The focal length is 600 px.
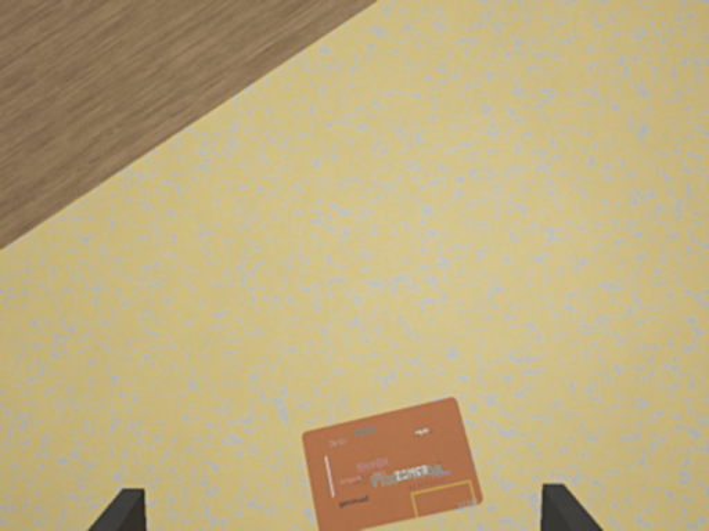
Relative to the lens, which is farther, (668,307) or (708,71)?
(708,71)

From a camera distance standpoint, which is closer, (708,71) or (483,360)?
(483,360)

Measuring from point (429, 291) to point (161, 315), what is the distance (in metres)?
0.161

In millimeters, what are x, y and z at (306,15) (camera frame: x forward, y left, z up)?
(1402, 111, 580)

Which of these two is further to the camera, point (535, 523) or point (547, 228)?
point (547, 228)

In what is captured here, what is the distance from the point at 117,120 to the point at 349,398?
1292 mm

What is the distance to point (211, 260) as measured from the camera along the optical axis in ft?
1.200

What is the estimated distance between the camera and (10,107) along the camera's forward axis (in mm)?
1490

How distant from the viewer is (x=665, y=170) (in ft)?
1.084

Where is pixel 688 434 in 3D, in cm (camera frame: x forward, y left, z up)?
(29.4, -16.3, -8.2)

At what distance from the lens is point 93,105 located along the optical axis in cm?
144.4

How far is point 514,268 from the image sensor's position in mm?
331

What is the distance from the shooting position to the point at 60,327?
37.2 cm

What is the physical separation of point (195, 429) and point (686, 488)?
0.253m

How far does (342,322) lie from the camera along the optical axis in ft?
1.117

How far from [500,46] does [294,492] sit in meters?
0.287

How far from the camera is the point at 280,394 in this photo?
336 mm
